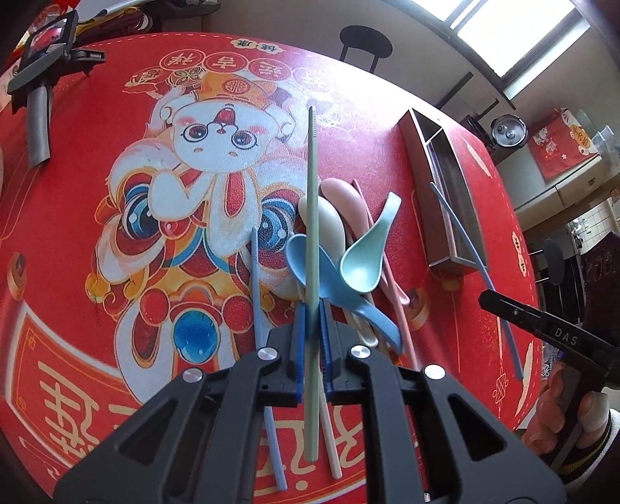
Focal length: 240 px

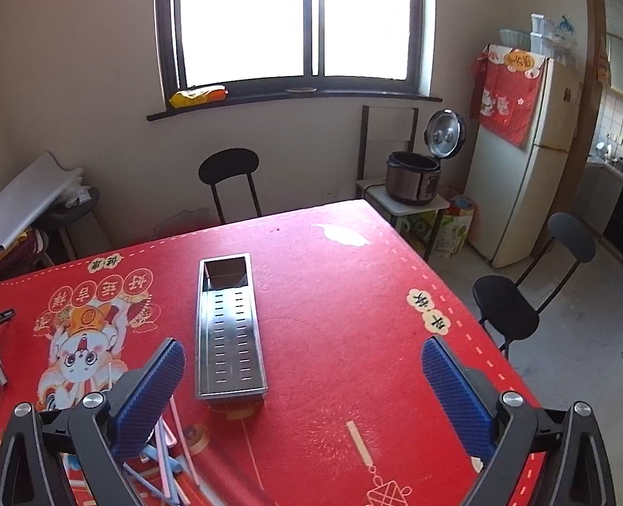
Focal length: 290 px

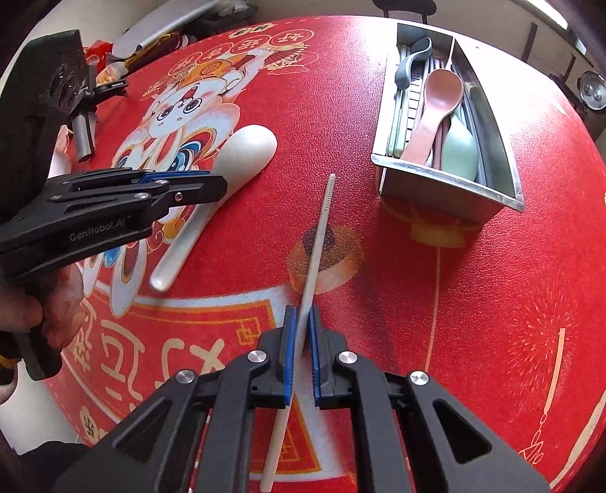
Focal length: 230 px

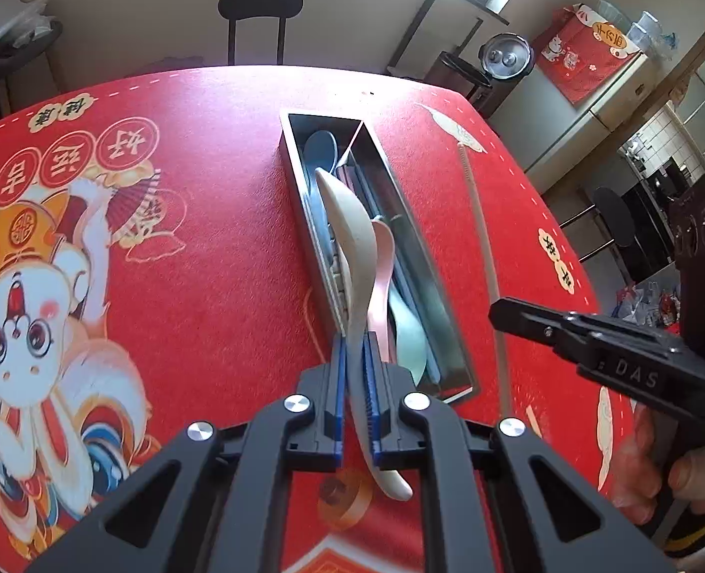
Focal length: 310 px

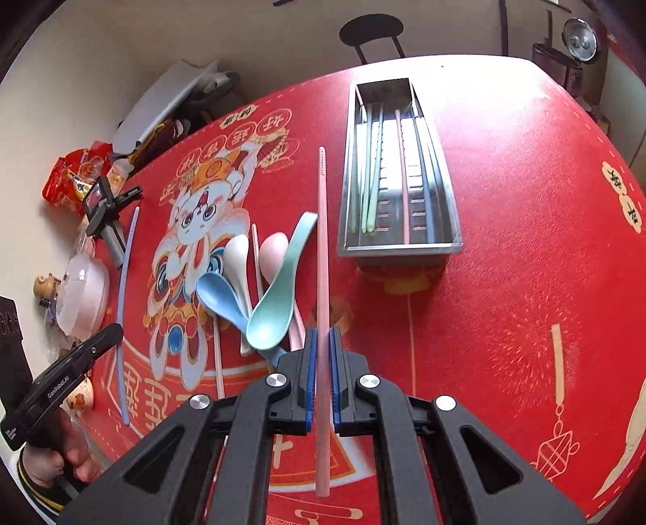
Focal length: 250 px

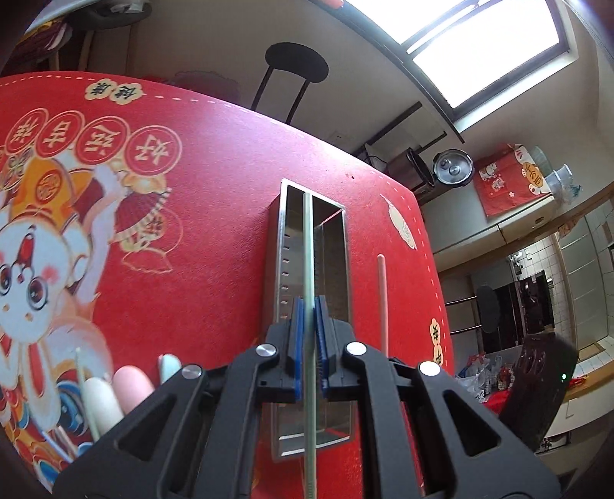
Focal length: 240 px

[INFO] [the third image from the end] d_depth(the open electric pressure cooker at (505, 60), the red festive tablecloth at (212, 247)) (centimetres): 79
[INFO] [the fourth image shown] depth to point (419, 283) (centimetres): 26
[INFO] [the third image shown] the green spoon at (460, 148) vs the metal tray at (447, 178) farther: green spoon
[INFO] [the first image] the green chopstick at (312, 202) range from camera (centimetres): 15
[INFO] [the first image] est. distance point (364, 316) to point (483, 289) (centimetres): 25
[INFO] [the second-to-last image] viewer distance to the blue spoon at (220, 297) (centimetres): 26
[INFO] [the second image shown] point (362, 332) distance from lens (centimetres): 47
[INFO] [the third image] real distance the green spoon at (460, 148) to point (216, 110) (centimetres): 24
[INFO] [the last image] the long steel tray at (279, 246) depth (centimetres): 23
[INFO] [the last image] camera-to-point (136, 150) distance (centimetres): 20
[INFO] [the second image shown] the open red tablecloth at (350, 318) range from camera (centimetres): 49
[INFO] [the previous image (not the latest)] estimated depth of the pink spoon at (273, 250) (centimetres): 25
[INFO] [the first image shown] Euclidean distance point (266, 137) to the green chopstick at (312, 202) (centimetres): 14
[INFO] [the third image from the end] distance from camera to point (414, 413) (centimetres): 8
